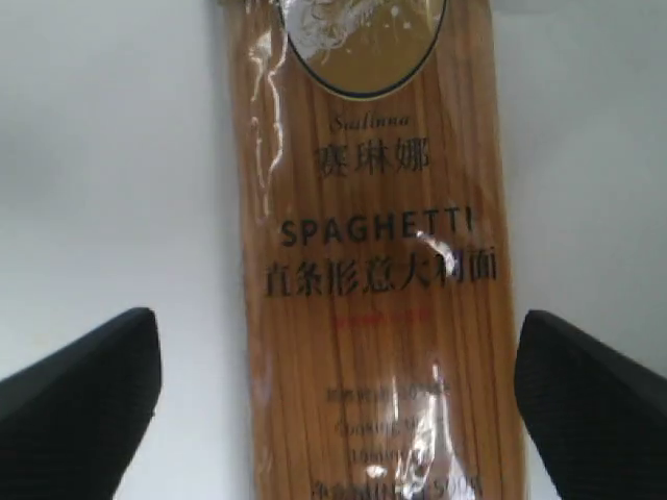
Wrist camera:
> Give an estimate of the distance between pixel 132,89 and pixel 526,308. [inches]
Best guess: 5.9 inches.
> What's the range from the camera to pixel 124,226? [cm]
It's 16.7 centimeters away.
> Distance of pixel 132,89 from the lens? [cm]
Maybe 16.8 centimeters.
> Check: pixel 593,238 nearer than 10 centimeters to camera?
No
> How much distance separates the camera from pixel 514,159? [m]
That's 0.174 meters.
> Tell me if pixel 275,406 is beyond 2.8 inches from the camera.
Yes
